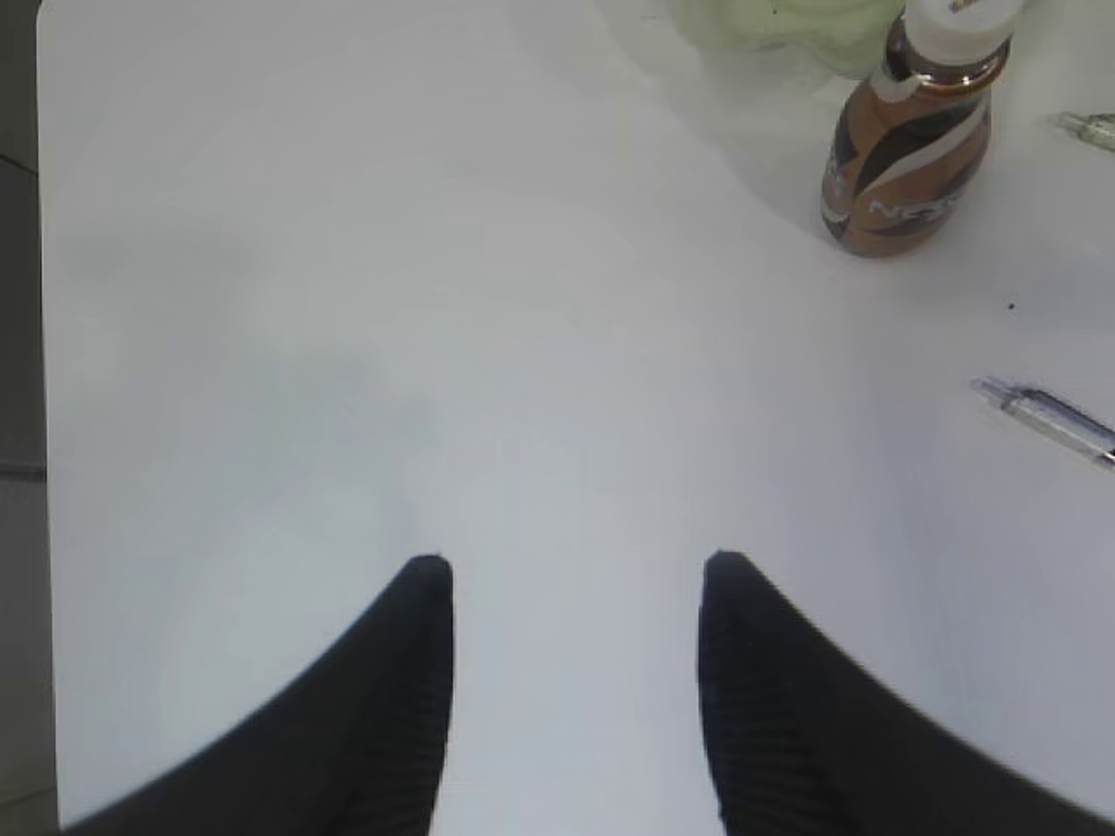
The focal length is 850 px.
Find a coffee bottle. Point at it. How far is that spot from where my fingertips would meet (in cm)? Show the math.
Where the fingertips would meet: pixel (575, 616), depth ≈ 12.0 cm
Coffee bottle: pixel (915, 147), depth ≈ 30.9 cm
Ahead = object depth − fingertip depth = 30.9 − 12.0 = 18.9 cm
Right of the fingertips ≈ 12.5 cm
Down from the fingertips ≈ -11.9 cm
Straight-line distance = √(ahead² + right² + down²) = √(18.9² + 12.5² + (-11.9)²) = 25.6 cm
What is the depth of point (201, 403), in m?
0.47
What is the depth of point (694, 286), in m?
0.42
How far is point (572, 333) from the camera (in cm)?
42.9
